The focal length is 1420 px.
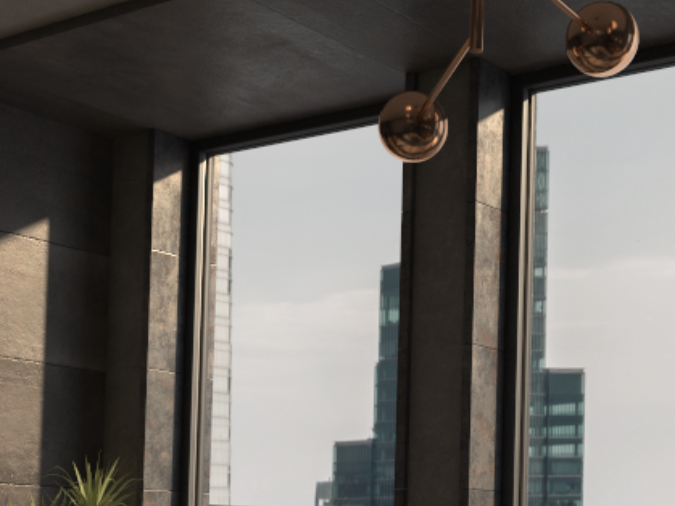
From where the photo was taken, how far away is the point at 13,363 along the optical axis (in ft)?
22.4

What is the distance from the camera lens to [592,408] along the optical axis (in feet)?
19.2

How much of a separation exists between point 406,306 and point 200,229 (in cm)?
164

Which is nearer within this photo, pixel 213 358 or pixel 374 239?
pixel 374 239

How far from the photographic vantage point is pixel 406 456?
19.8 feet

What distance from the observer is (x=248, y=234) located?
721cm

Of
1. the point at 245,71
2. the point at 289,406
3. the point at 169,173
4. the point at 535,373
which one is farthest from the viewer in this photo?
the point at 169,173

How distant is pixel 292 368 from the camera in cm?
688

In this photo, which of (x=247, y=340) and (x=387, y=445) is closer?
(x=387, y=445)

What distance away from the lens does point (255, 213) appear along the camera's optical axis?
7205 mm

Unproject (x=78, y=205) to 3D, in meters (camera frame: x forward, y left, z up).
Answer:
(7.29, 1.30, 0.23)

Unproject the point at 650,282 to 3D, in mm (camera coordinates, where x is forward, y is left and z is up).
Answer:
(5793, -1262, -122)

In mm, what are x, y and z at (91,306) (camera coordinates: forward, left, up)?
(7276, 1248, -276)

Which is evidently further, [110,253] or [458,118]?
[110,253]

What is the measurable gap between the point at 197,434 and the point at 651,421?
2.51m

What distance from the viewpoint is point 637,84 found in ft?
19.7

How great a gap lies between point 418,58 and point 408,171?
0.47 metres

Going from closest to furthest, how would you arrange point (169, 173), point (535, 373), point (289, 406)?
point (535, 373) < point (289, 406) < point (169, 173)

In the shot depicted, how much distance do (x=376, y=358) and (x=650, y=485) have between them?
1.51 meters

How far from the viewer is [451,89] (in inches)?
246

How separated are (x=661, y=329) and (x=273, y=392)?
2.05 metres

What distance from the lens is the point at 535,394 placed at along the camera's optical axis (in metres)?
6.02

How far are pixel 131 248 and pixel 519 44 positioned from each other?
2.37 metres
